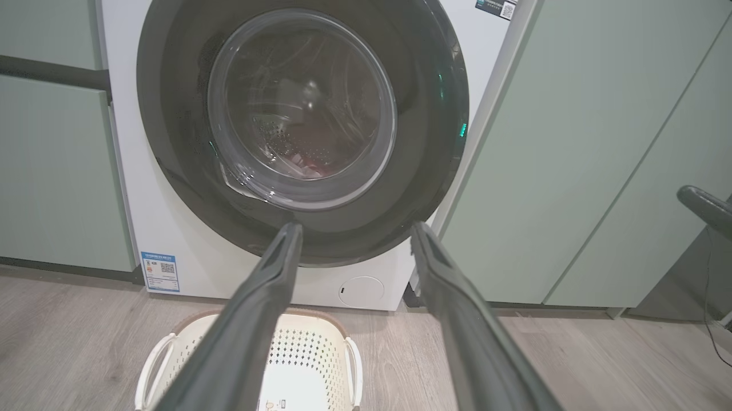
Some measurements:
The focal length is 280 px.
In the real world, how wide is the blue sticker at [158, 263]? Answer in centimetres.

about 7 centimetres

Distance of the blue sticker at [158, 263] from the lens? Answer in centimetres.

about 59 centimetres

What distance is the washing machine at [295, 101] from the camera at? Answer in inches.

about 19 inches

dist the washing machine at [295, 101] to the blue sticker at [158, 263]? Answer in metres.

about 0.46 metres

